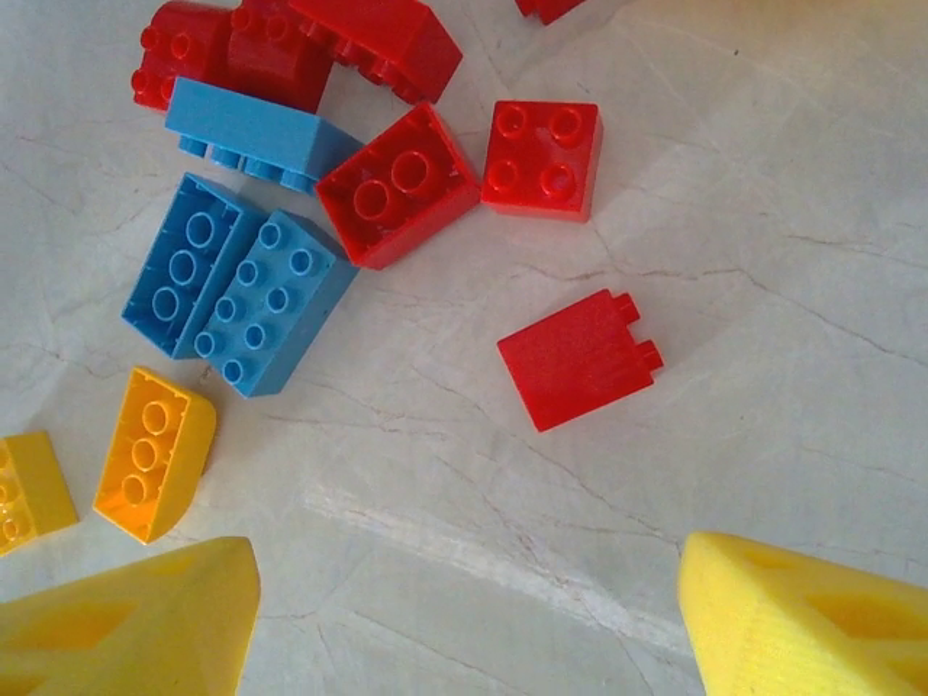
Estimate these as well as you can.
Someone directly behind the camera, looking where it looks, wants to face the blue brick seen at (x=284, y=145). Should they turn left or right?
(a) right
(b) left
b

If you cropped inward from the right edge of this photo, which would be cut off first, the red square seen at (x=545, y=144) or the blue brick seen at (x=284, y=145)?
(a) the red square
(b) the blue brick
a

